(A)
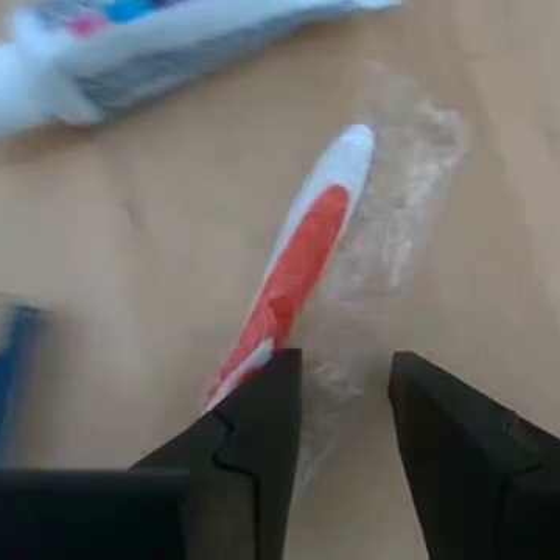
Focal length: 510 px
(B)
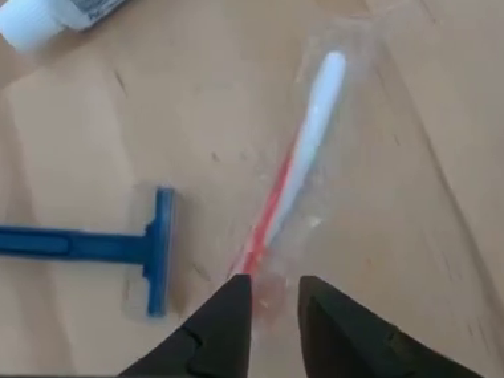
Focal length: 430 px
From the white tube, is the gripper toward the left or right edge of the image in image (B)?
right
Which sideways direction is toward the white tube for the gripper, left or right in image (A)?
left
